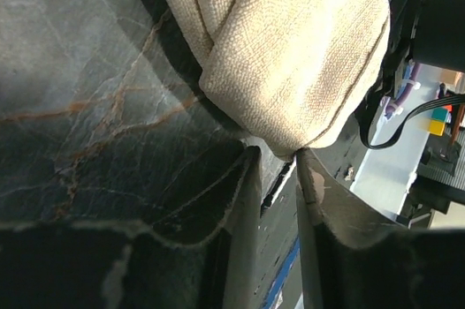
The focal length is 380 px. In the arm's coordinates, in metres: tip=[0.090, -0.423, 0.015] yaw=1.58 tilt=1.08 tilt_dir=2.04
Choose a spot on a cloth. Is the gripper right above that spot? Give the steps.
Cloth: at (278, 4)
Where the gripper would land: (257, 148)
Offset right in the image ≈ -0.023 m, ignoring height (the point only appears right of the landing spot because of the viewpoint)
Offset up in the image ≈ 0.063 m
Image right, in the arm's axes = (cos(yaw), sin(yaw)) = (cos(1.58), sin(1.58)) = (-0.009, 1.000)
Image up, in the arm's axes = (-sin(yaw), cos(yaw)) = (-1.000, -0.009)
Move = offset right × image right + offset up × image up = -0.023 × (-0.009, 1.000) + 0.063 × (-1.000, -0.009) = (-0.063, -0.024) m
Goal = tip + move = (0.090, -0.423) + (-0.063, -0.024) = (0.027, -0.447) m
Length of the move = √((-0.063)² + (-0.024)²) = 0.067 m
Lined up (within 0.02 m)? 0.067 ≥ 0.02, so no
